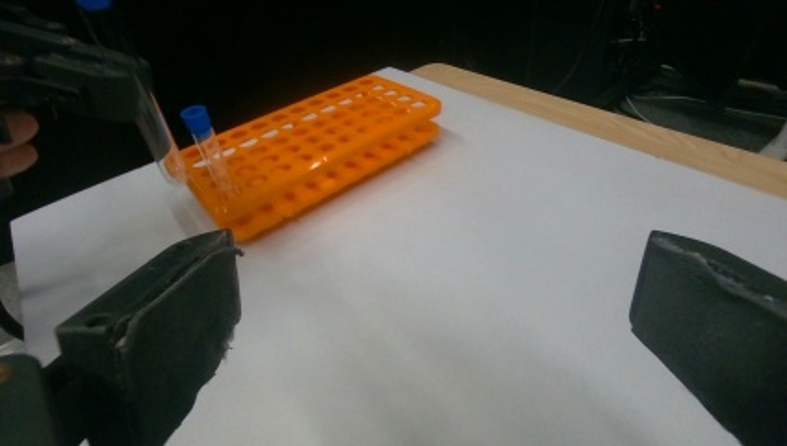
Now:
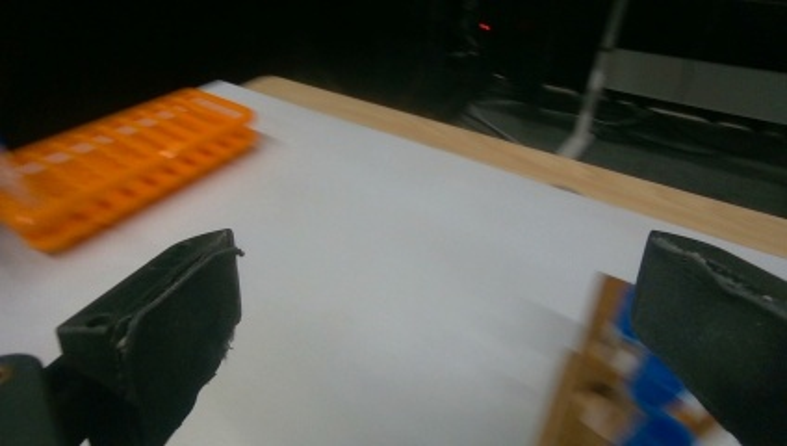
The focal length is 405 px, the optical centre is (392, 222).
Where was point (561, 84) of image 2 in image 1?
[758, 77]
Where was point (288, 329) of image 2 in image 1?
[502, 384]
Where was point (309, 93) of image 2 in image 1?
[481, 83]
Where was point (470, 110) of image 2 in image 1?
[626, 106]
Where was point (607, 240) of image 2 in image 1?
out of view
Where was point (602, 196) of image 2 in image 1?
out of view
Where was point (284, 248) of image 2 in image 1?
[483, 270]
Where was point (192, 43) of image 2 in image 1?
[346, 30]
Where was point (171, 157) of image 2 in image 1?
[353, 149]
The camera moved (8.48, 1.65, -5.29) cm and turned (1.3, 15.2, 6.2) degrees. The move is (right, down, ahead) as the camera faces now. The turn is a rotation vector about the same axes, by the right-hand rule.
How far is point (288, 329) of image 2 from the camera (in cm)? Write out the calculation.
In image 1: (502, 384)
Lens distortion: small
Without the rotation = (502, 384) rotated by (-1.3, -15.2, -6.2) degrees = (409, 381)
Parallax in x = 409 − 288 = 121 px
Pixels from centre = 409 − 392 = 17 px
Depth = (focal length × move right − pixels from centre × move ahead) ÷ parallax = (405 × 8.48 − 17 × (-5.29)) ÷ 121 = (3434.4 − (-89.93)) ÷ 121 = 3524.33 ÷ 121 = 29.1 cm
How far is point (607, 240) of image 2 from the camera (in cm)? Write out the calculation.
In image 1: out of view, so can't triangulate
Depth by eye ≈ 34.9 cm
